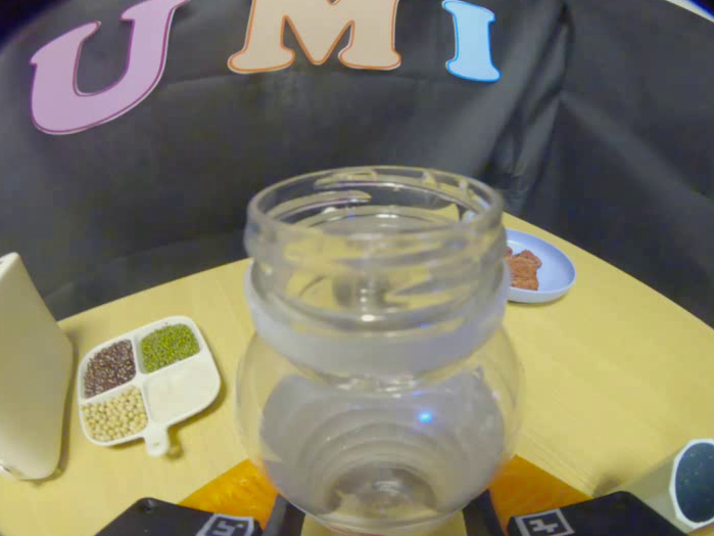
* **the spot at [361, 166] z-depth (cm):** 66
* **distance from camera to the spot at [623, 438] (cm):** 19
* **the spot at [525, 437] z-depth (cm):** 21
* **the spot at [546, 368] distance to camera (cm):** 29
